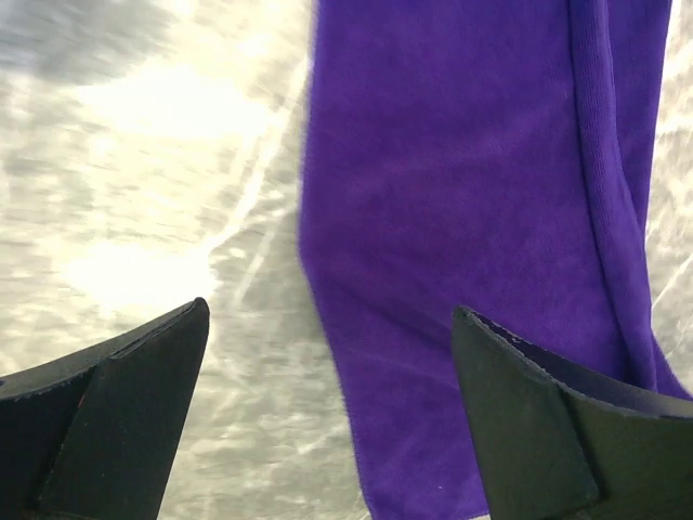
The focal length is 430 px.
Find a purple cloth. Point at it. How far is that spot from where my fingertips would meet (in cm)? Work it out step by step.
Where the fingertips would meet: at (328, 313), depth ≈ 14.9 cm
Purple cloth: at (482, 129), depth ≈ 25.1 cm
Ahead = object depth - fingertip depth = 25.1 - 14.9 = 10.2 cm
Right of the fingertips ≈ 8.8 cm
Down from the fingertips ≈ -9.7 cm
Total distance = √(ahead² + right² + down²) = √(10.2² + 8.8² + (-9.7)²) = 16.6 cm
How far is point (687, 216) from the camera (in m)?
0.291
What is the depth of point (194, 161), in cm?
23.1
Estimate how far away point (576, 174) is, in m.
0.266
